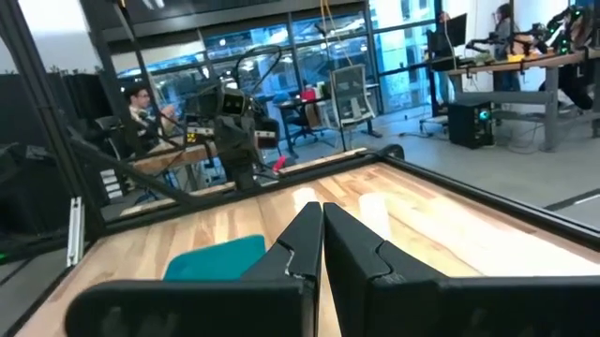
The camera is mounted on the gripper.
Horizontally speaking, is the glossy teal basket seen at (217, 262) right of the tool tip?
No
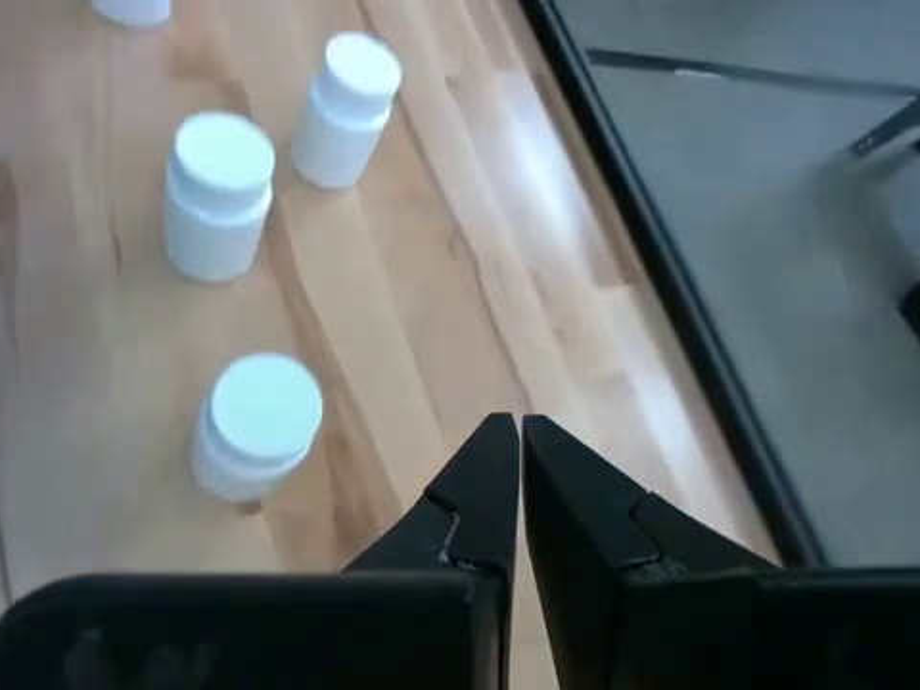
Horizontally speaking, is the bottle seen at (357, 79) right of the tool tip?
No
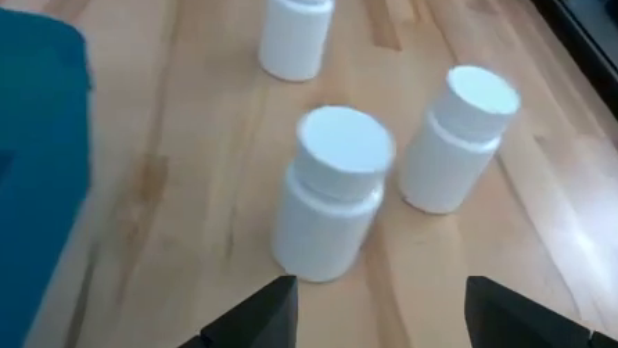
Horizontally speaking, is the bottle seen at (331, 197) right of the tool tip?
No
